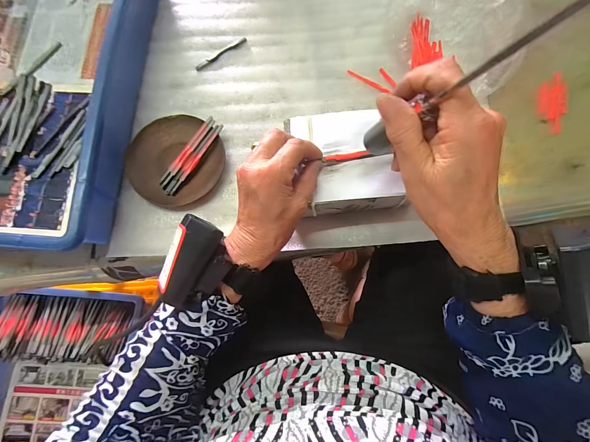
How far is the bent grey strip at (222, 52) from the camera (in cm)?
39.2
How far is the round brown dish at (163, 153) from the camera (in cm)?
35.1
